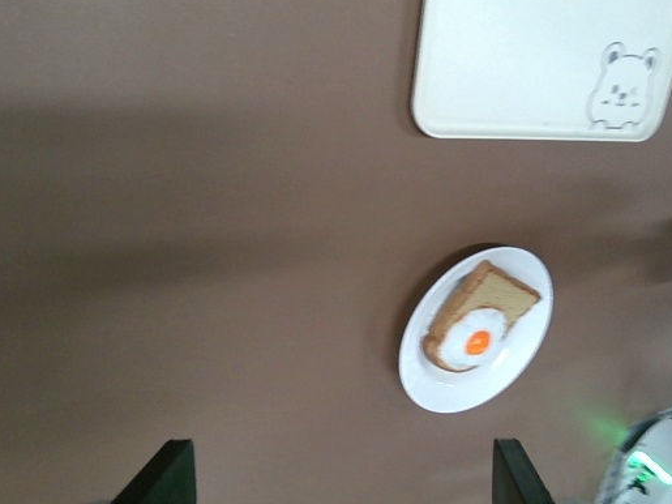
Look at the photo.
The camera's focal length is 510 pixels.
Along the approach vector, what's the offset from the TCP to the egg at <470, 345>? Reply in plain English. Close to 426 millimetres.
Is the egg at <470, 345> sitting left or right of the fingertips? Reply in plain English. Looks like right.
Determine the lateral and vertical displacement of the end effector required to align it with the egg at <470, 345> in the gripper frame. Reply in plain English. Move the gripper 119 millimetres to the right and 77 millimetres down.
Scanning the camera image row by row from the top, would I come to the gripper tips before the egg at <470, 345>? No.
